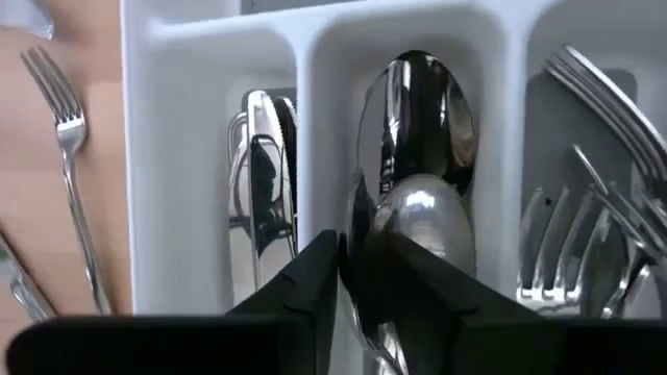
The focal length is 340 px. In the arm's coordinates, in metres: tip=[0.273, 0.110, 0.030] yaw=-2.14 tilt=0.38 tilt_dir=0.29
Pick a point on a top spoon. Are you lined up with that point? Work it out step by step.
Top spoon: pixel (423, 218)
Where the gripper would land: (365, 243)
Error right in the image ≈ 0.018 m
Error up in the image ≈ 0.010 m
Image right, in the arm's axes = (cos(yaw), sin(yaw)) = (cos(-2.14), sin(-2.14)) = (-0.539, -0.842)
Image up, in the arm's axes = (-sin(yaw), cos(yaw)) = (0.842, -0.539)
Move = error right × image right + error up × image up = 0.018 × (-0.539, -0.842) + 0.010 × (0.842, -0.539) = (-0.001, -0.021) m
Goal = tip + move = (0.273, 0.110) + (-0.001, -0.021) = (0.272, 0.089) m
Distance to move = √((-0.001)² + (-0.021)²) = 0.021 m
Lined up (within 0.02 m)? 0.021 ≥ 0.02, so no
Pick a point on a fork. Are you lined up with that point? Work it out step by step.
Fork: pixel (68, 156)
Where the gripper would land: (365, 243)
Error right in the image ≈ -0.174 m
Error up in the image ≈ 0.027 m
Image right, in the arm's axes = (cos(yaw), sin(yaw)) = (cos(-2.14), sin(-2.14)) = (-0.539, -0.842)
Image up, in the arm's axes = (-sin(yaw), cos(yaw)) = (0.842, -0.539)
Move = error right × image right + error up × image up = -0.174 × (-0.539, -0.842) + 0.027 × (0.842, -0.539) = (0.117, 0.132) m
Goal = tip + move = (0.273, 0.110) + (0.117, 0.132) = (0.390, 0.242) m
Distance to move = √(0.117² + 0.132²) = 0.176 m
Lined up (within 0.02 m)? 0.176 ≥ 0.02, so no
